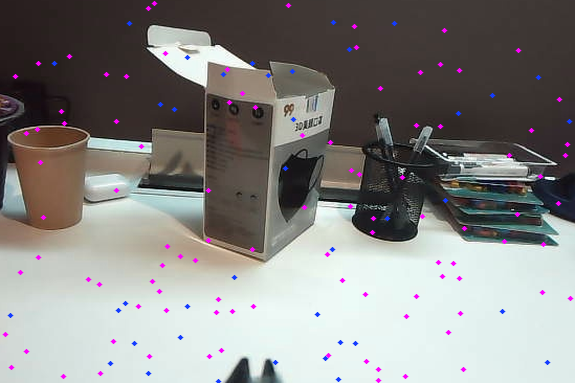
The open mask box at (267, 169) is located 36.4cm from the end effector's fingertips.
